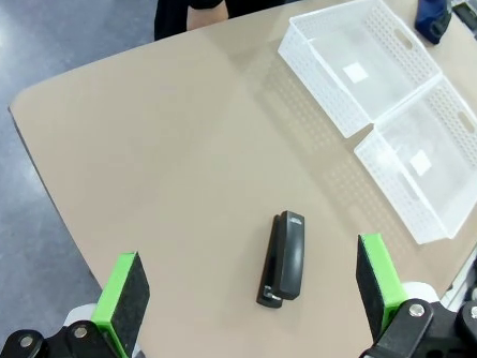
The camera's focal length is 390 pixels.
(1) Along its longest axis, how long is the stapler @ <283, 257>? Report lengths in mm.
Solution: 121 millimeters
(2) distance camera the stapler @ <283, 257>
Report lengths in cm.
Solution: 43.5 centimeters
